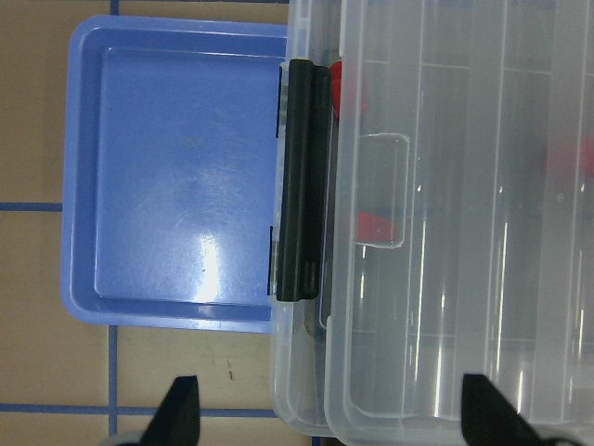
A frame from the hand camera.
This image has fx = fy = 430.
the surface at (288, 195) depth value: 316 millimeters.
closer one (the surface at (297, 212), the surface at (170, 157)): The surface at (297, 212).
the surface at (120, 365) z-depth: 495 millimeters.
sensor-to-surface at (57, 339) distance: 494 millimeters.
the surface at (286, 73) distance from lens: 319 millimeters.
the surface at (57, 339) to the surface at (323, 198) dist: 376 millimeters.
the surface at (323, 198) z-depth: 325 millimeters.
